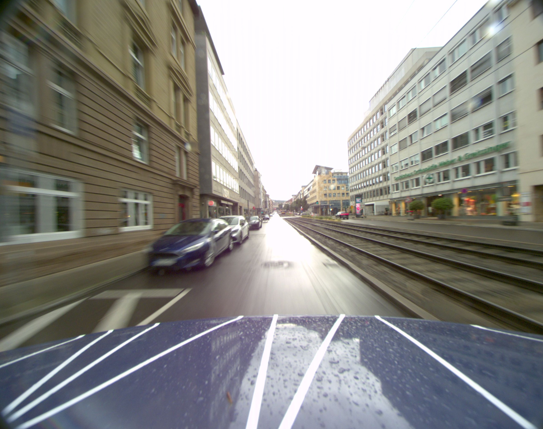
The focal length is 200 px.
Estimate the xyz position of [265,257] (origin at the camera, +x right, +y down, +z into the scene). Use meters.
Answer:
(-0.21, 1.66, 7.69)

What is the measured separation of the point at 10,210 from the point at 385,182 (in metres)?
56.3

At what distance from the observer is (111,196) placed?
24.5ft

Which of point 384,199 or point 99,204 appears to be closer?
point 99,204

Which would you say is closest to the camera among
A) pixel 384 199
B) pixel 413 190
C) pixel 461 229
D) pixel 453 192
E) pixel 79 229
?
pixel 79 229

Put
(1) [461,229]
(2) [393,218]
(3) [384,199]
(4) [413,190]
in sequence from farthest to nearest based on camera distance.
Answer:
(3) [384,199]
(2) [393,218]
(4) [413,190]
(1) [461,229]

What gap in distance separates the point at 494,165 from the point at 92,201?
3022cm

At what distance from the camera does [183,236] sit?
749cm

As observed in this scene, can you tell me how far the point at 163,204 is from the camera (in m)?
10.9

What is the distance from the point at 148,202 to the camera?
9.76m

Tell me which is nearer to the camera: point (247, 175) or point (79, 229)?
point (79, 229)

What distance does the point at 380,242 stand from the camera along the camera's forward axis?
32.7 ft

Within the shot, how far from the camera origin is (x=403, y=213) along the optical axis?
31.0m

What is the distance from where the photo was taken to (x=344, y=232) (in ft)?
51.5

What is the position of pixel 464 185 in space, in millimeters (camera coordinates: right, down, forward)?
(20604, -3125, 20597)

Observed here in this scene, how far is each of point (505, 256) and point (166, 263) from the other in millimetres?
10319

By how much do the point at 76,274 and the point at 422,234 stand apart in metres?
16.1

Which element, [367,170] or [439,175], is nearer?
[439,175]

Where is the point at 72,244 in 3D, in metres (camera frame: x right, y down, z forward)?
(-5.99, 0.90, 6.12)

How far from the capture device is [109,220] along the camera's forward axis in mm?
7398

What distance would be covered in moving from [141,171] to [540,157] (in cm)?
2508

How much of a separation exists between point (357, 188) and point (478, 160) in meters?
47.8

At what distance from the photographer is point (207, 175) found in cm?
1830
